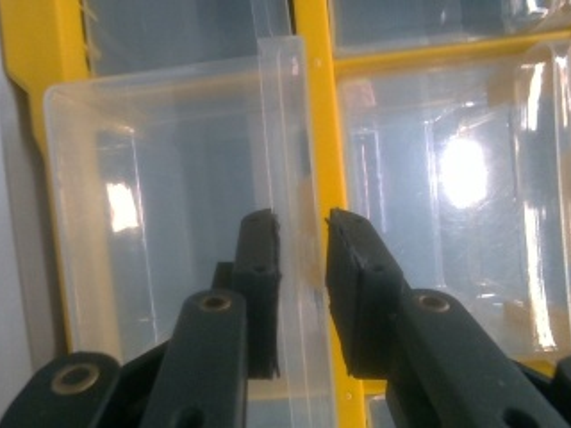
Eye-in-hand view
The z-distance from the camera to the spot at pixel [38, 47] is 13 centimeters.
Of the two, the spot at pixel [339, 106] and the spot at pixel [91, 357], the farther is the spot at pixel [339, 106].
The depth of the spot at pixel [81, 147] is 11 centimeters.
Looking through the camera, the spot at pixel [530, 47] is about 14 centimeters away.
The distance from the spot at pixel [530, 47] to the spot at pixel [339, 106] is 7 centimeters.
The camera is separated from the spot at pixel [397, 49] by 14 centimeters.
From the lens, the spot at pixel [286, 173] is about 10 centimeters away.
